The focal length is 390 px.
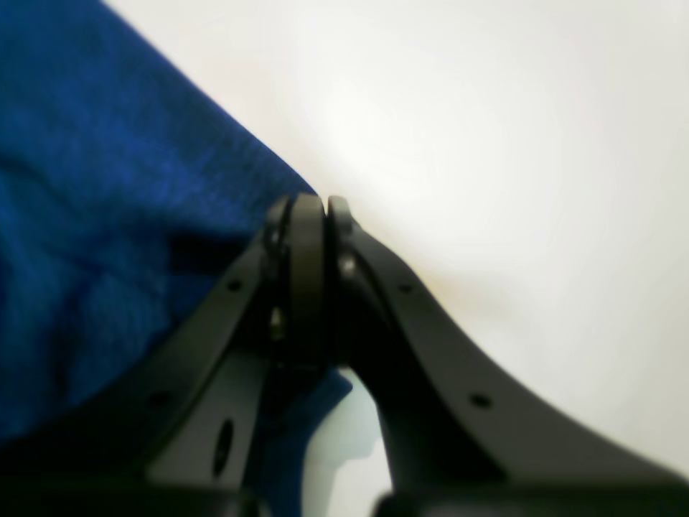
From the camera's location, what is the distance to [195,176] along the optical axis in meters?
0.11

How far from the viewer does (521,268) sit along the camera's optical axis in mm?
162

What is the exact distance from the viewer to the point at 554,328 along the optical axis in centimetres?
17.2

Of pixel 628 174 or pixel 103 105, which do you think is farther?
pixel 628 174

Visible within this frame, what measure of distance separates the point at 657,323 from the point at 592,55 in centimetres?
12.4

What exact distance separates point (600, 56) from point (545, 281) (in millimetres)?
89

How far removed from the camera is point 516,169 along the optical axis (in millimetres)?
154

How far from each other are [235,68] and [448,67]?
0.07 m

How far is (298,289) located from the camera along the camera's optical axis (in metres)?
0.10

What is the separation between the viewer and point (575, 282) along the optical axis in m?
0.17

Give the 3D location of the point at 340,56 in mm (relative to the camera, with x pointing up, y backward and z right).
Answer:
(65, -126, -2)

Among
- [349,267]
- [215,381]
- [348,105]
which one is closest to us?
[215,381]

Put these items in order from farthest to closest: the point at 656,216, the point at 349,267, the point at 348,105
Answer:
the point at 656,216, the point at 348,105, the point at 349,267

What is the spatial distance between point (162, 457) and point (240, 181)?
0.09 metres

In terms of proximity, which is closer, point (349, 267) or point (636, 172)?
point (349, 267)

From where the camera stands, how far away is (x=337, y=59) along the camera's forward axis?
126mm

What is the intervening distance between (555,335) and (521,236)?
0.05m

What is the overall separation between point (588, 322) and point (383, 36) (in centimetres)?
14.5

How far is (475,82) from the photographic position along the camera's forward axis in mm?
142

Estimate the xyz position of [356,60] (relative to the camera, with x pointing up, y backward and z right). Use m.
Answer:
(0.064, -0.128, 0.004)

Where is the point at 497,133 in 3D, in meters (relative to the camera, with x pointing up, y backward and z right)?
(0.046, -0.148, 0.055)

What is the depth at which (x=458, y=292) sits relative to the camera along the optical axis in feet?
0.51
